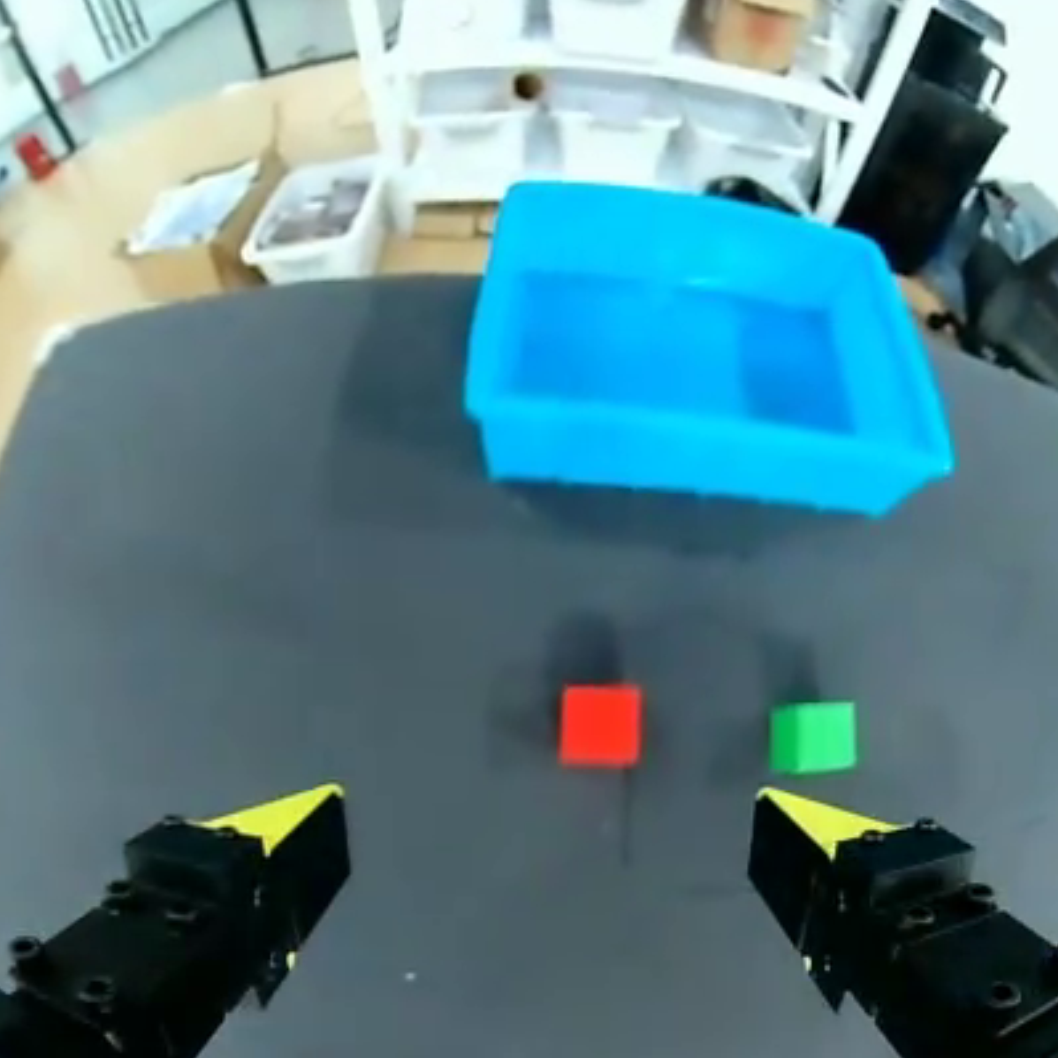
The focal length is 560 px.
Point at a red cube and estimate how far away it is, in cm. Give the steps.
Position in the image: (603, 722)
Endpoints: (560, 726), (643, 726)
Apparent size = 643 − 560 = 83 px
Real size ≈ 3.3 cm
Depth = focal length × real size / apparent size = 560 × 3.3 / 83 = 22.3 cm
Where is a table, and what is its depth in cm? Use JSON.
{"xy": [210, 552], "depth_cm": 26.3}
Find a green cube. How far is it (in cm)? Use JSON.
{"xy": [815, 733], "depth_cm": 21.9}
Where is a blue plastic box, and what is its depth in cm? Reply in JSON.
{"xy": [685, 449], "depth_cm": 23.4}
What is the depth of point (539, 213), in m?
0.268
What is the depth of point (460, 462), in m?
0.280
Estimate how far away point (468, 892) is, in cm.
22.4
